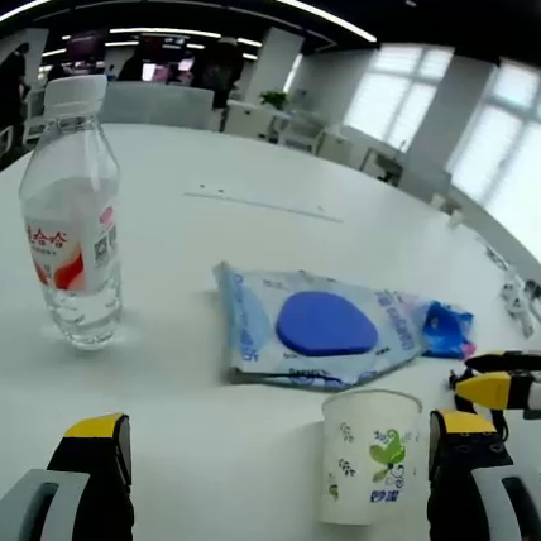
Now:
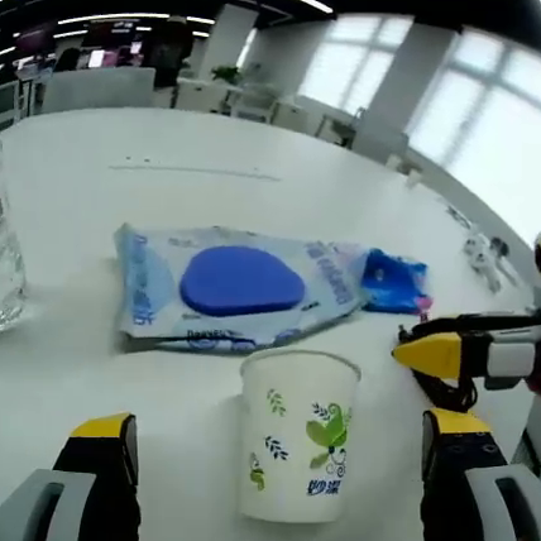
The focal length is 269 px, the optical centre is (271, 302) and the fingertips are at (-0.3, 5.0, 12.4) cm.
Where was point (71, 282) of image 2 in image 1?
[168, 311]
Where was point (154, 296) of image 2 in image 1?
[254, 334]
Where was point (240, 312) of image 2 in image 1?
[328, 354]
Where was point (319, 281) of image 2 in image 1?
[388, 328]
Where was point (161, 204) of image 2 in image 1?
[243, 239]
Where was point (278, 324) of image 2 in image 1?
[358, 365]
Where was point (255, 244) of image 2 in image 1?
[334, 290]
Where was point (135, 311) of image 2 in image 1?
[242, 348]
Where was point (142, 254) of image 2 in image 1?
[240, 293]
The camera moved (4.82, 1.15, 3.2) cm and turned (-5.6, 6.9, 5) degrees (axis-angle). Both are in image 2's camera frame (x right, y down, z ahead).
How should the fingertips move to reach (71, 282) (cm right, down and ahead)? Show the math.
Match in image 1: (168, 311)
Lens distortion: too large to triangulate
Depth ≈ 17.4 cm
Right of the camera ≈ -16.3 cm
Down from the camera ≈ -1.6 cm
From the fingertips = (right, down, depth) - fingertips = (-16.3, -1.6, 17.4) - (-0.3, 5.0, 12.4) = (-16.0, -6.6, 5.0) cm
Would the fingertips close on that exact spot? no
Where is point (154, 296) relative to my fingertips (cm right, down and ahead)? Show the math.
Match in image 1: (254, 334)
Lens distortion: too large to triangulate
Depth ≈ 18.3 cm
Right of the camera ≈ -8.5 cm
Down from the camera ≈ -0.4 cm
From the fingertips = (right, down, depth) - fingertips = (-8.5, -0.4, 18.3) - (-0.3, 5.0, 12.4) = (-8.2, -5.4, 5.9) cm
Would the fingertips close on that exact spot? no
